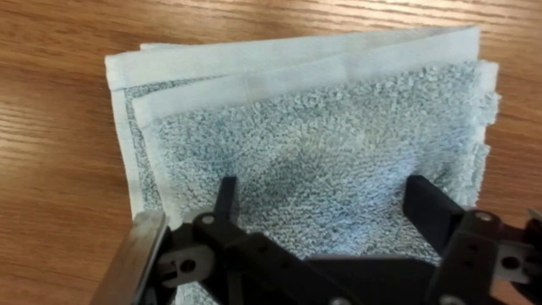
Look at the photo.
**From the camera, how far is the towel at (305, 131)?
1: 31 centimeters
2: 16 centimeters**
2: 16 centimeters

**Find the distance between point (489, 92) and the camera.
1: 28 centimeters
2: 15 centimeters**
2: 15 centimeters

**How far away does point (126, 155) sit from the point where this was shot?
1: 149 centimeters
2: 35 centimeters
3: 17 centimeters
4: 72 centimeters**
3: 17 centimeters

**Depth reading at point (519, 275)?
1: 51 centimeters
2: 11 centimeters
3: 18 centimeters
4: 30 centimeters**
2: 11 centimeters

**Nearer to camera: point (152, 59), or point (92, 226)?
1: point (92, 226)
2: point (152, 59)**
2: point (152, 59)

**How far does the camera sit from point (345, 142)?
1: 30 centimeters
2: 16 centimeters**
2: 16 centimeters

